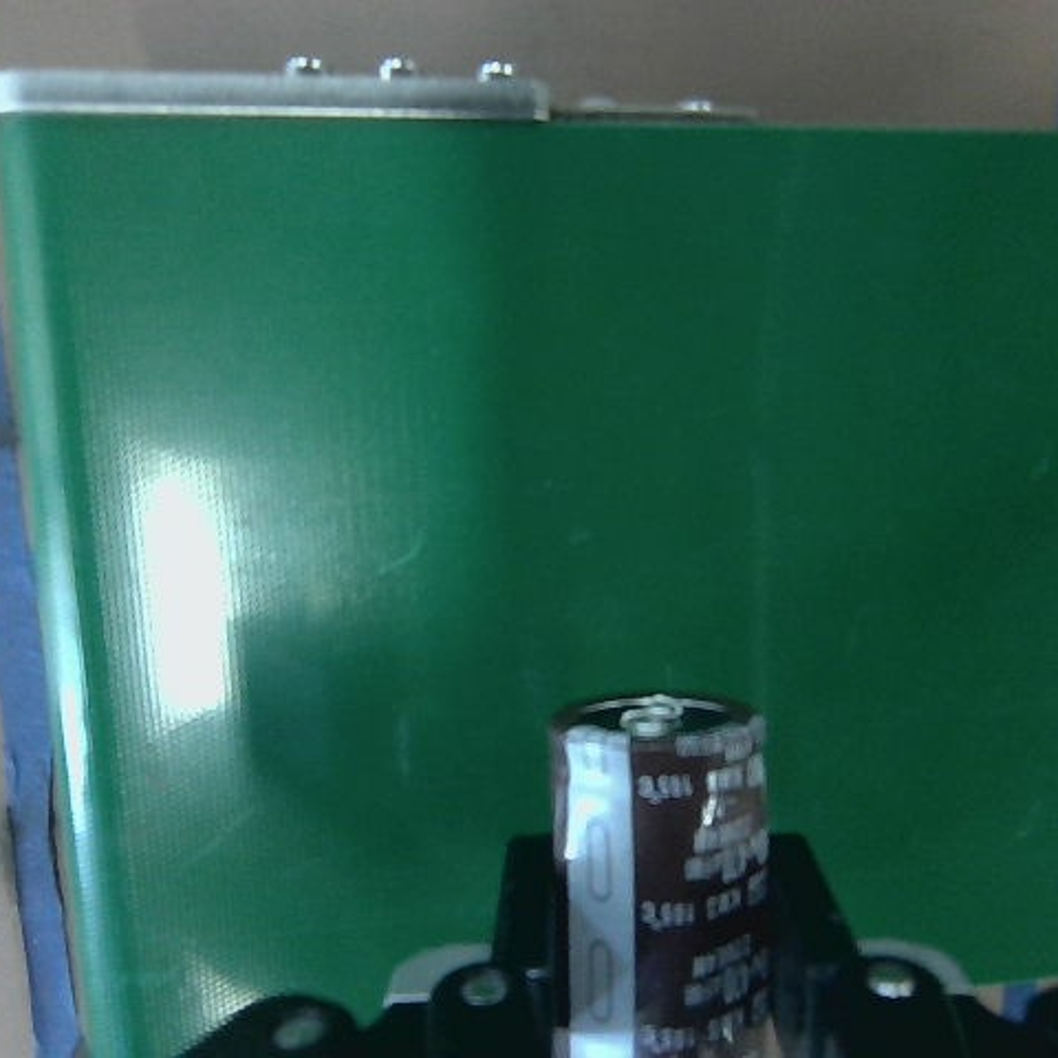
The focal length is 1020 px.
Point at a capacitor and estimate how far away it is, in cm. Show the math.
Position in the image: (662, 860)
Edges: (556, 877), (768, 875)
Apparent span = √((768 − 556)² + (877 − 875)²) = 212 px
Real span ≈ 2.8 cm
Depth = focal length × real span ÷ apparent span = 1020 × 2.8 ÷ 212 = 13.5 cm
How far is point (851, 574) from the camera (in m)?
0.175
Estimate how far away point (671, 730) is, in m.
0.134
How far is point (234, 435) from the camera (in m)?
0.156
